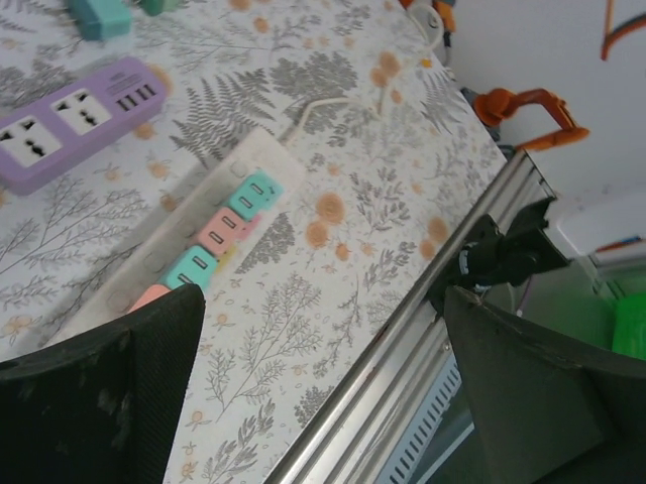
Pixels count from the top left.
Query: Where would you grab the purple power strip at x=57, y=131, its right or left side, to pull it out toward the nearest side edge of the image?
Result: Left
Query: True or false: from the camera, it is false that the purple power strip at x=57, y=131 is right of the white power strip at x=258, y=151?
Result: True
